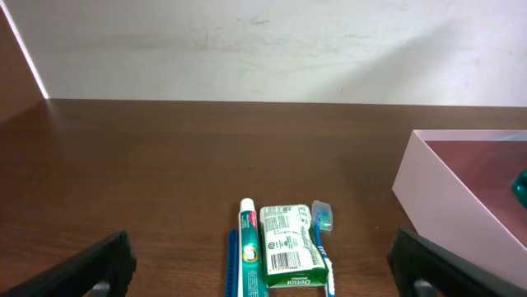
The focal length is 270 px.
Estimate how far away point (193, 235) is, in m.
0.30
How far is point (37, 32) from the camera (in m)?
0.56
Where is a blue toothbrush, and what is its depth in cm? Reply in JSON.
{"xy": [321, 209], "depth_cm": 32.0}
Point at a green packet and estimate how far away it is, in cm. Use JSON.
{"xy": [295, 268], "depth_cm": 23.4}
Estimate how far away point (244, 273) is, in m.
0.25
